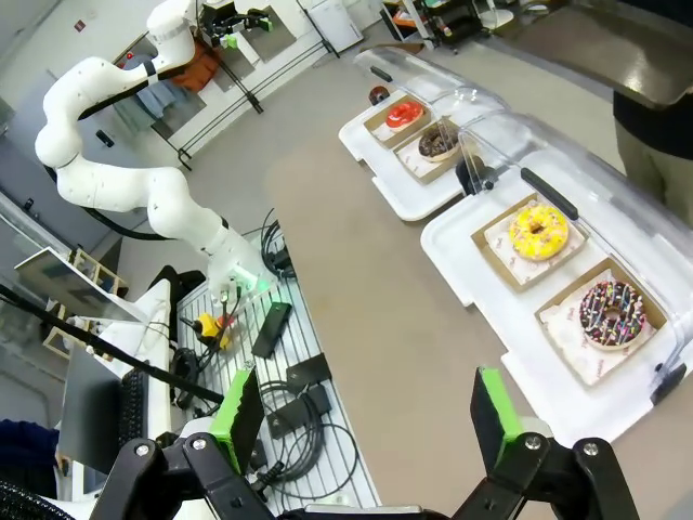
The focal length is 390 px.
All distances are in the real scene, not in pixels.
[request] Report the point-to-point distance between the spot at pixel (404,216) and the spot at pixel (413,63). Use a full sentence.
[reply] The spot at pixel (404,216) and the spot at pixel (413,63) sit about 33.7cm from each other.
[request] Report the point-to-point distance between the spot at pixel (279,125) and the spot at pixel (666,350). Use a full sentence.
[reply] The spot at pixel (279,125) and the spot at pixel (666,350) sit about 329.9cm from each other.
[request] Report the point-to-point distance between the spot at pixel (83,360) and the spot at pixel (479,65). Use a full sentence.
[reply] The spot at pixel (83,360) and the spot at pixel (479,65) sit about 279.3cm from each other.
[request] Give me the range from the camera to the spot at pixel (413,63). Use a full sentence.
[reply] The camera is separated from the spot at pixel (413,63) by 74.7cm.
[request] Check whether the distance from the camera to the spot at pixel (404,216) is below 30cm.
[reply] no
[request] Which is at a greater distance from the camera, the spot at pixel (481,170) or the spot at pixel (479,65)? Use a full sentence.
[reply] Between the spot at pixel (481,170) and the spot at pixel (479,65), the one lying at greater depth is the spot at pixel (479,65).
